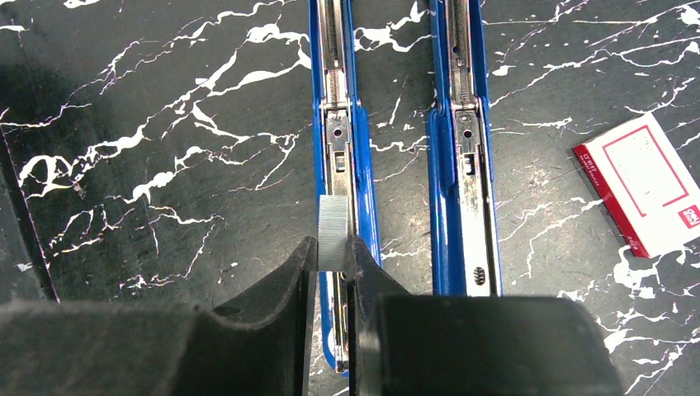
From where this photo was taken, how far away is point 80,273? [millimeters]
221
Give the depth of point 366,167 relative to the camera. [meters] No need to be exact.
0.20
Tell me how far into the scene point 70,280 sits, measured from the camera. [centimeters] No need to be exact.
22
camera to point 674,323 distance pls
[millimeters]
189
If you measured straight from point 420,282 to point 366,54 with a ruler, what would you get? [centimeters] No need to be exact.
14
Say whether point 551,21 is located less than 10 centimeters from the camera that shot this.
No.
